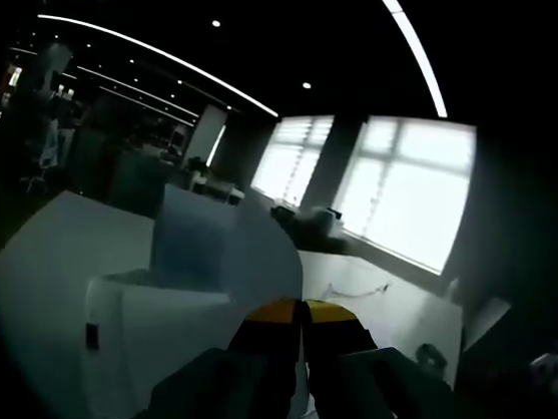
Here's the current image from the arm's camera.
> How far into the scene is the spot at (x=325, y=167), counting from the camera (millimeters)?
3304mm
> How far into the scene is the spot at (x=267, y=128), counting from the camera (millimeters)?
5144mm
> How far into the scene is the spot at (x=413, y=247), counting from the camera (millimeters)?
2008mm
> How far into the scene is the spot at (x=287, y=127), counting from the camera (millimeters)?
4490mm
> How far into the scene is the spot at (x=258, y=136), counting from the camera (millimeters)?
5365mm
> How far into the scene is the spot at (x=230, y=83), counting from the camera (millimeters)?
3599mm
